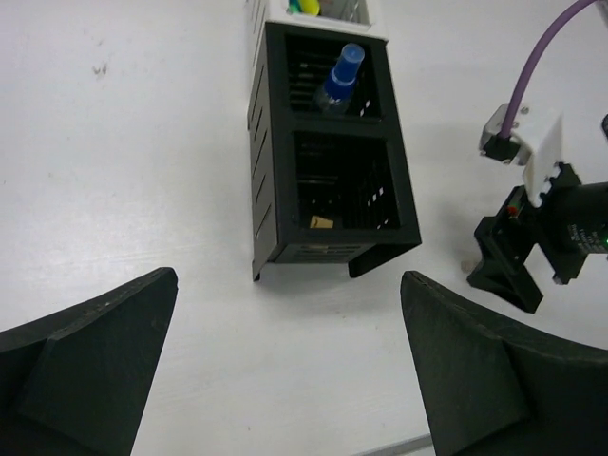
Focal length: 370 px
Lining my fingers up with the blue cap at 340,81 takes a sideways move of 3.6 cm right.
Measured along the approach axis, the fingertips are short of the blue cap at 340,81 by 19.4 cm.
